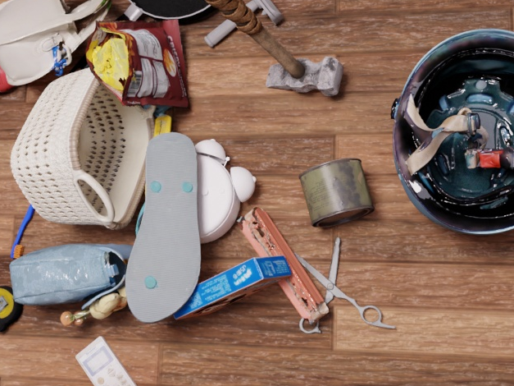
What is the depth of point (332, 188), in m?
1.01
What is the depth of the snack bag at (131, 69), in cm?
106.9
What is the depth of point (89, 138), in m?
1.00
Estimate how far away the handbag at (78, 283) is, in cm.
109.1
